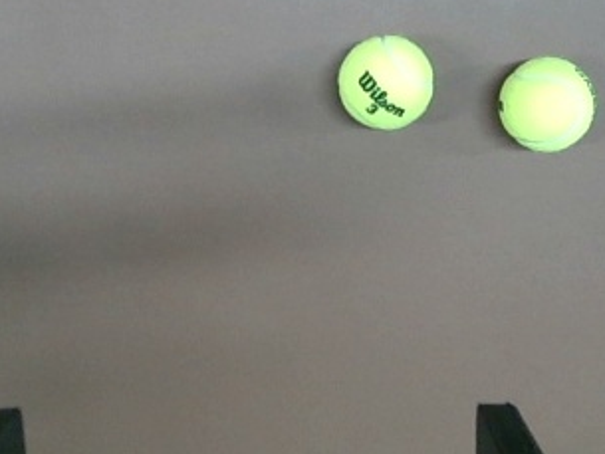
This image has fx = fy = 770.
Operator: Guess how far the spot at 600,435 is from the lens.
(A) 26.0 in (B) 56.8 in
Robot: (A) 26.0 in
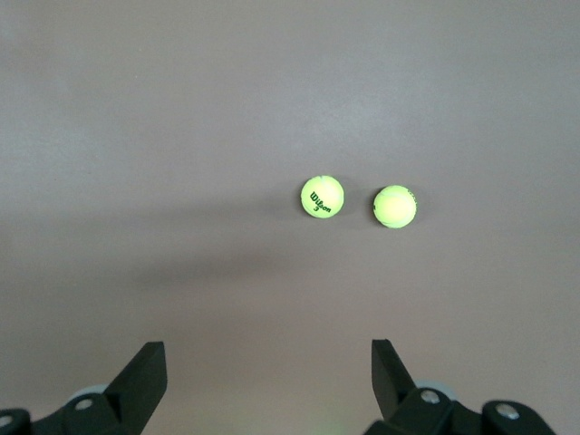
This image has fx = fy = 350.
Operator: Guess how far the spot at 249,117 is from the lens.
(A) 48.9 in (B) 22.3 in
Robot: (B) 22.3 in
